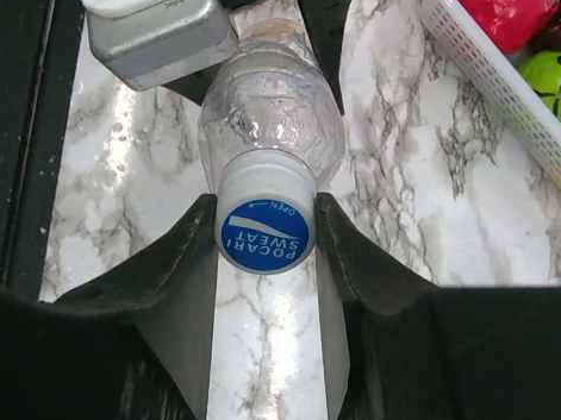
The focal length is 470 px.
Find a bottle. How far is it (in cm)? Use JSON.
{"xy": [273, 136], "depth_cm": 15.5}
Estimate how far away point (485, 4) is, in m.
0.412
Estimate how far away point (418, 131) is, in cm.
47.0
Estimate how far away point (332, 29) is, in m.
0.225
